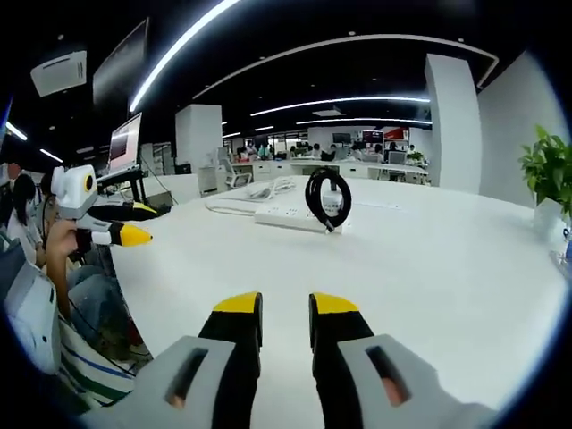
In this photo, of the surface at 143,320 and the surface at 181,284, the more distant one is the surface at 181,284.
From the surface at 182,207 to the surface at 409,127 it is 19.9 ft.
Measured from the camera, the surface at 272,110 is 16.2 ft away.
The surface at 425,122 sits 12.9 ft from the camera.
